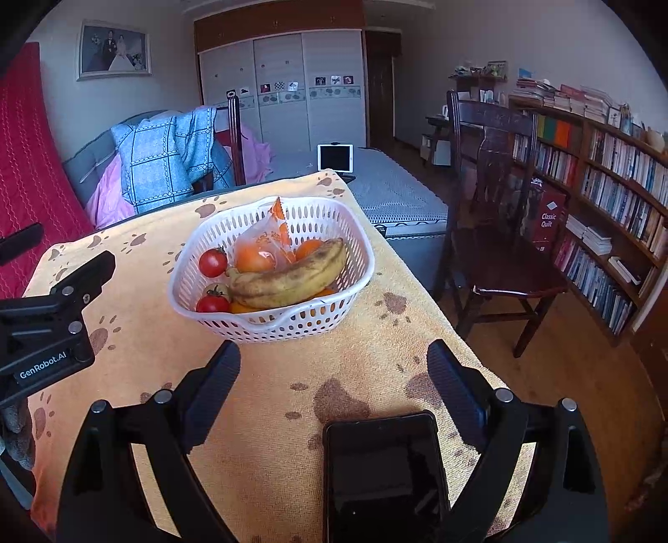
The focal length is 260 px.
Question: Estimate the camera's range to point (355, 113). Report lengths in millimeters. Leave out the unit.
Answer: 3165

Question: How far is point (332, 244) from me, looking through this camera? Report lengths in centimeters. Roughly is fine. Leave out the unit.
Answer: 23

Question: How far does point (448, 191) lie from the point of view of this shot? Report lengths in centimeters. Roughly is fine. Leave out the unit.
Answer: 238

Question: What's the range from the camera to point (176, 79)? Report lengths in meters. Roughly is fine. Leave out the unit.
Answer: 2.01

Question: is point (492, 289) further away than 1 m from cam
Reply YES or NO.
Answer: NO

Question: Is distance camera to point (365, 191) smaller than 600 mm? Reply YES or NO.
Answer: NO

